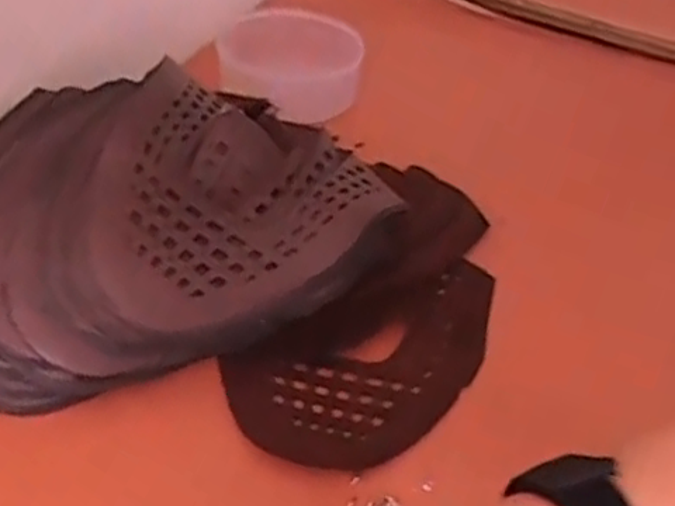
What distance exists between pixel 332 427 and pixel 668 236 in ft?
3.714

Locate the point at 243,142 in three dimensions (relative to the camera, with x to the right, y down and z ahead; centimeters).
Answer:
(-6.8, -7.9, 63.1)

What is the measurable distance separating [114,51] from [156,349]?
0.350 m

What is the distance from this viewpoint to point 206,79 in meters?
0.776

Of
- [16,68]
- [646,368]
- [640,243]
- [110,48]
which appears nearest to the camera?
[16,68]

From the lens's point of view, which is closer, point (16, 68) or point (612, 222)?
point (16, 68)

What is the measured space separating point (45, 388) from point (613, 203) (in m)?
1.135

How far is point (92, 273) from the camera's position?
0.539m

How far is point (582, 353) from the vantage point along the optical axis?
5.926 ft

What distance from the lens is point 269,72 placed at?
0.783 m

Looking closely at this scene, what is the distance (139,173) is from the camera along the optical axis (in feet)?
1.849

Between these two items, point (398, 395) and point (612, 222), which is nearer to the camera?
point (398, 395)

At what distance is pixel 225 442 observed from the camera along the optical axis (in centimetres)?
55.0

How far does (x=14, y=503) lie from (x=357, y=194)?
1.018 feet

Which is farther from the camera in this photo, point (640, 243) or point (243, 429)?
point (640, 243)

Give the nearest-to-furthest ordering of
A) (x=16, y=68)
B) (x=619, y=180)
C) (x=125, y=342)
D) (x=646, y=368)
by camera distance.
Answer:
1. (x=125, y=342)
2. (x=16, y=68)
3. (x=619, y=180)
4. (x=646, y=368)

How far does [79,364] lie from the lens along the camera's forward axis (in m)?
0.534

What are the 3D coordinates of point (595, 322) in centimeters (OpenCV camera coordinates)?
(51.8, 14.0, 174.9)

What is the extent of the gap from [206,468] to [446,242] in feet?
0.884

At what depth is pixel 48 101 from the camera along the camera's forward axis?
63.2 cm

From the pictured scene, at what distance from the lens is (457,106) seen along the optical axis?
1083 mm

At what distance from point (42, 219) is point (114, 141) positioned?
7.1 cm

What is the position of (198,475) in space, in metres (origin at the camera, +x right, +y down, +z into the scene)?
(-0.090, 0.145, 0.556)
